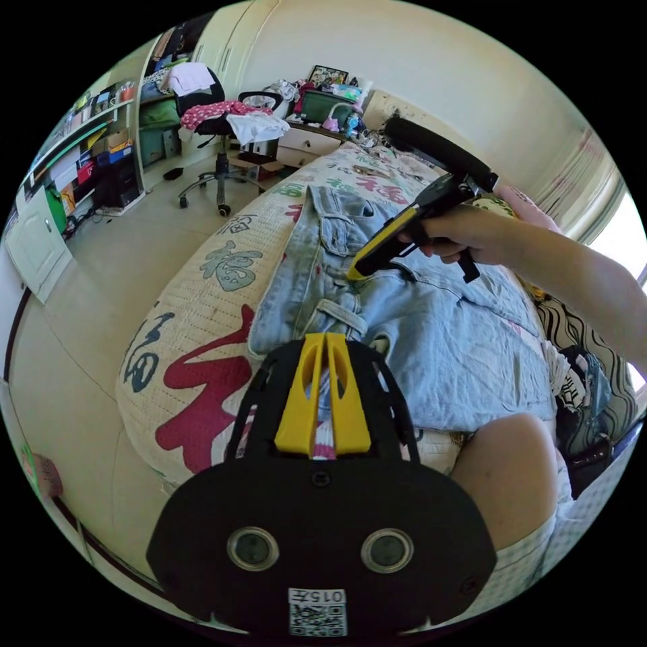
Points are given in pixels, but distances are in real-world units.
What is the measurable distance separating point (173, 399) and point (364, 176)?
0.921m

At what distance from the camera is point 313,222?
0.311 meters

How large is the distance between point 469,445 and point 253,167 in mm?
1927

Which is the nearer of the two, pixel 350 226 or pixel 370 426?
pixel 370 426

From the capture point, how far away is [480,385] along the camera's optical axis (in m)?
0.271

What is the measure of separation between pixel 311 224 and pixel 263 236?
0.296 ft

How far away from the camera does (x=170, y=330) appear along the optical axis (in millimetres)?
164

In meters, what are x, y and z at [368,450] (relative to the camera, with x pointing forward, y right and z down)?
(0.060, 0.016, 0.044)

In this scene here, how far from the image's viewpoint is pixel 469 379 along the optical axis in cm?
26.5

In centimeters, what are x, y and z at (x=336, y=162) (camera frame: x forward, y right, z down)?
(65.0, 4.8, -74.4)

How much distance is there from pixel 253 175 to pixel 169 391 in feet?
5.799

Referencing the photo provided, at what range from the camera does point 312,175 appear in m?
0.492

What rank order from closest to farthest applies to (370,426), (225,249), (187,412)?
(370,426) → (187,412) → (225,249)

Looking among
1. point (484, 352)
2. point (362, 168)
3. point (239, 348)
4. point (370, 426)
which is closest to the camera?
point (370, 426)

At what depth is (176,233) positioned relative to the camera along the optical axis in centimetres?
82.3

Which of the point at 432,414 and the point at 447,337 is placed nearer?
the point at 432,414

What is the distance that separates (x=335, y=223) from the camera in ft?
1.047

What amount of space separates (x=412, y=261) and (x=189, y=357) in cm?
41.0

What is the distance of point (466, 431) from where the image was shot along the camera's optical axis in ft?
0.700

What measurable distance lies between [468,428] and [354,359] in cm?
26.5

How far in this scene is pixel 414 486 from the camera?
0.041m

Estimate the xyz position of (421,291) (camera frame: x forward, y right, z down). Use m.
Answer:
(0.301, 0.166, -0.066)

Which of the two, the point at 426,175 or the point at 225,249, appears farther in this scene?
the point at 426,175
